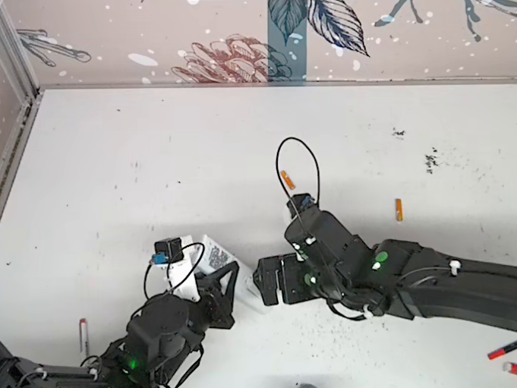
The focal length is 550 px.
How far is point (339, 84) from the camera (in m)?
1.271
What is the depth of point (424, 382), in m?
0.836
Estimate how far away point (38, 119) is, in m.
1.214
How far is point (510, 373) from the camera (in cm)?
83.9
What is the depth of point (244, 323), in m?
0.899
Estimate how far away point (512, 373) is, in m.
0.838
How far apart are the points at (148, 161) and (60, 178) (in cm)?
17.7
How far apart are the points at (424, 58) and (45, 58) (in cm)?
85.6
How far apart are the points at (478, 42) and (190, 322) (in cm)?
87.4
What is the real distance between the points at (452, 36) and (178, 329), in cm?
87.3
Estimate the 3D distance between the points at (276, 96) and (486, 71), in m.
0.488
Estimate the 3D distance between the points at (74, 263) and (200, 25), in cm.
54.4
